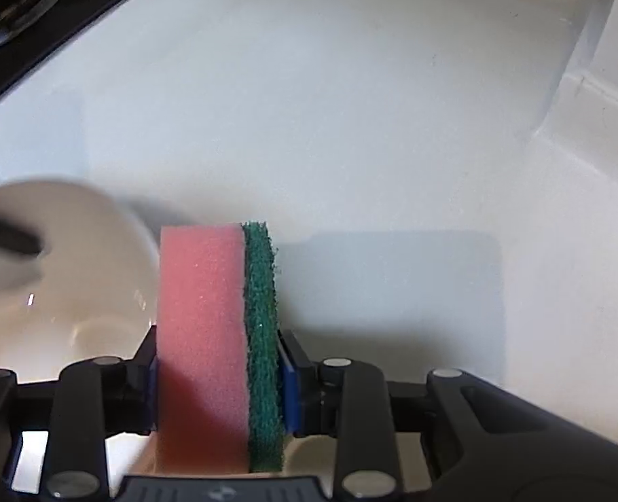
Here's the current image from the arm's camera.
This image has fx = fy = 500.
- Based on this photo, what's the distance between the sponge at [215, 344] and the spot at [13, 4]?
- 42.4 cm
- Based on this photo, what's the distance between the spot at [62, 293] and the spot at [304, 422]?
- 17.7 cm
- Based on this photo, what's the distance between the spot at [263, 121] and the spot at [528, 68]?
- 19.1 cm
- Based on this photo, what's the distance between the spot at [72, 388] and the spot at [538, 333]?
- 22.5 cm
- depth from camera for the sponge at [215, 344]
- 11.4 cm
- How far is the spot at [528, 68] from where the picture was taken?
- 32.4 cm
